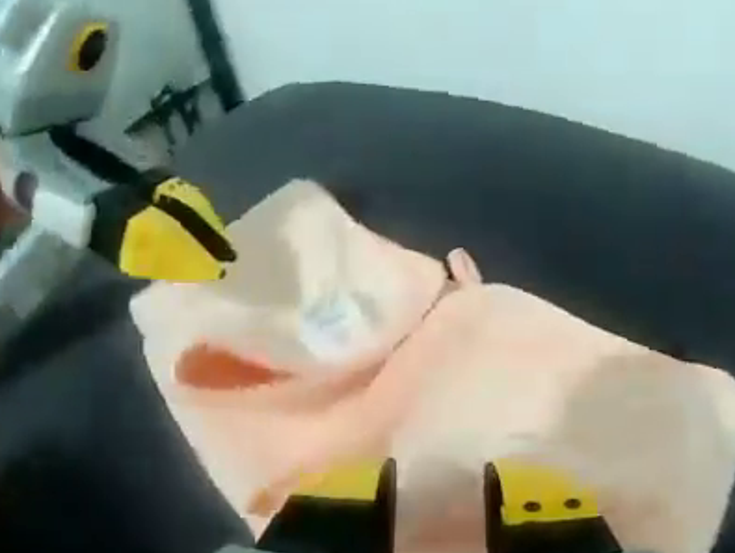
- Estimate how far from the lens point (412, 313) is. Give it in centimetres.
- 21.8 centimetres
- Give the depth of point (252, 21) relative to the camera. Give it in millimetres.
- 626 millimetres
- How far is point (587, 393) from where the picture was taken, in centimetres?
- 15.5 centimetres
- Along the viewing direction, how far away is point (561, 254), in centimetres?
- 23.6 centimetres
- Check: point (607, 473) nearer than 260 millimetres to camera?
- yep
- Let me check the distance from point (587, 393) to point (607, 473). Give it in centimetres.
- 4.3 centimetres
